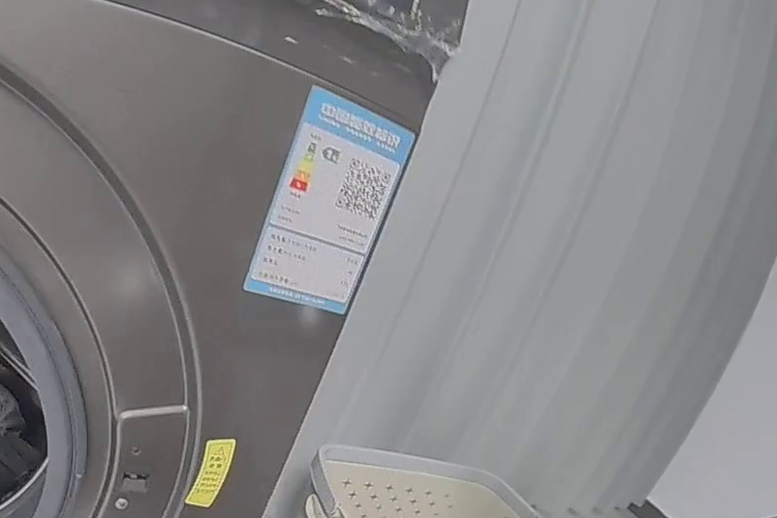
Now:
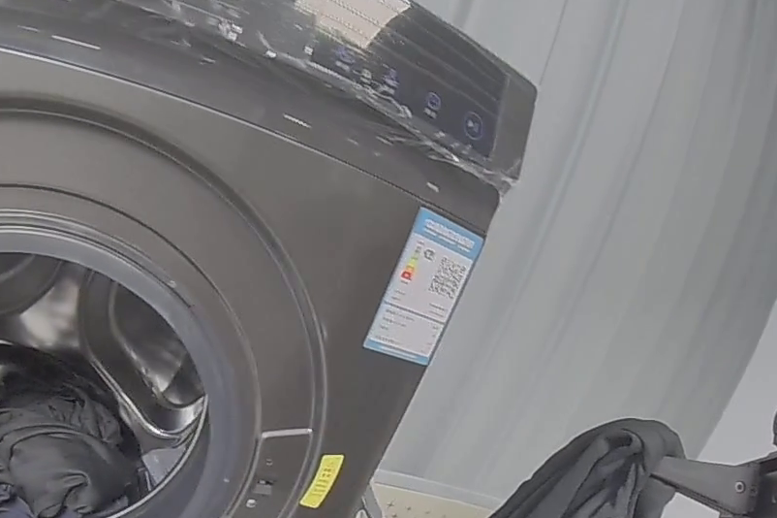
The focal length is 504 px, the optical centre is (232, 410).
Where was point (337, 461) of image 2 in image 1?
[228, 446]
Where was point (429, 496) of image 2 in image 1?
[408, 472]
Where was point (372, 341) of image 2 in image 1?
[256, 282]
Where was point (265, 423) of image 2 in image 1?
[123, 400]
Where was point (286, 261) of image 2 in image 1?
[113, 171]
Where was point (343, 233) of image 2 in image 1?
[193, 125]
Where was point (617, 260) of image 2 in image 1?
[608, 209]
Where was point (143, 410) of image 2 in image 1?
hidden
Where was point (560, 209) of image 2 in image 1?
[542, 149]
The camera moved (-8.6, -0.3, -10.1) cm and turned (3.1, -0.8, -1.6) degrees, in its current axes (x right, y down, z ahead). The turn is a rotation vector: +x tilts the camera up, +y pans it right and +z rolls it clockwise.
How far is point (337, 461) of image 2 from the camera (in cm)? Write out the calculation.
Same point in image 1: (228, 446)
Lens distortion: small
With the camera's turn undone = (228, 446) rotated by (-3.1, 0.8, 1.6) degrees = (234, 474)
Disparity in x = 234 − 337 = -103 px
Pixels from centre = 234 − 232 = 2 px
Depth = (focal length × move right − pixels from centre × move ahead) ÷ disparity = (504 × (-8.6) − 2 × (-10.1)) ÷ (-103) = (-4334.4 − (-20.2)) ÷ (-103) = -4314.2 ÷ (-103) = 41.9 cm
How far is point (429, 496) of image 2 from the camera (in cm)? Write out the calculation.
Same point in image 1: (408, 472)
Lens distortion: too large to triangulate
Depth ≈ 85.6 cm
